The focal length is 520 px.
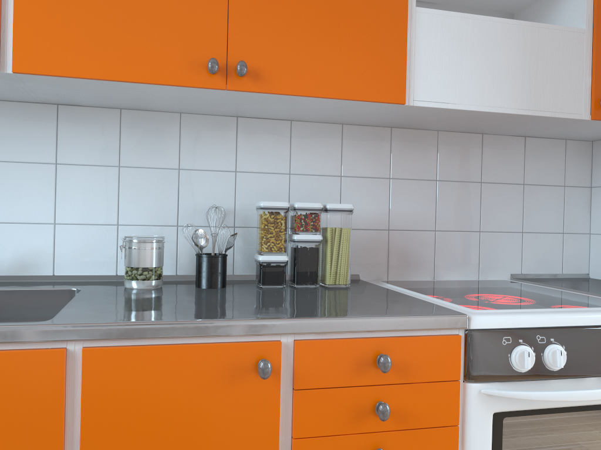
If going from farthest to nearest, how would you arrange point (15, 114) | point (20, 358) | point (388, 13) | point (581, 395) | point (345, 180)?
1. point (345, 180)
2. point (15, 114)
3. point (388, 13)
4. point (581, 395)
5. point (20, 358)

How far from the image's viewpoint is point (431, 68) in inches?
60.2

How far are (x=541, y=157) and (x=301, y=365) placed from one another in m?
1.44

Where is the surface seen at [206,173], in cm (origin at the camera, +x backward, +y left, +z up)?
(-172, 26, 15)

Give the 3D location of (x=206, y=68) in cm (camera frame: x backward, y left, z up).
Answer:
(-136, 21, 40)

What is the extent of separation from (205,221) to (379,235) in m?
0.62

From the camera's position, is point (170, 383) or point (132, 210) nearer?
point (170, 383)

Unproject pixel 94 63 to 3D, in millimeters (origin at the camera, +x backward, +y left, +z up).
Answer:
(-1297, 476, 389)

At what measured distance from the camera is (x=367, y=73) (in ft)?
4.82

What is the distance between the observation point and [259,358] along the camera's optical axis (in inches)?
42.8

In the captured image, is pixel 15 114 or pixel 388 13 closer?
pixel 388 13

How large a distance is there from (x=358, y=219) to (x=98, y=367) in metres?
1.09

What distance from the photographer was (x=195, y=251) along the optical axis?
156 cm

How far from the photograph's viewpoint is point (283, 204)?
1.56 metres

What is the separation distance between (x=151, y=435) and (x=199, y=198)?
85 cm

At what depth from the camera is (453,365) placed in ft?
3.92

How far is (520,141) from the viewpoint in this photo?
6.58 ft

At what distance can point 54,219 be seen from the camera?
1616 millimetres

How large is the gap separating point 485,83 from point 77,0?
1161 millimetres

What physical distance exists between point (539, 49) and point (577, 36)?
0.15 m

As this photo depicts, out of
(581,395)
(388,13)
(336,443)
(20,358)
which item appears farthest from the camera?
(388,13)

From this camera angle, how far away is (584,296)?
60.9 inches

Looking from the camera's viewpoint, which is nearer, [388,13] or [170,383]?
[170,383]
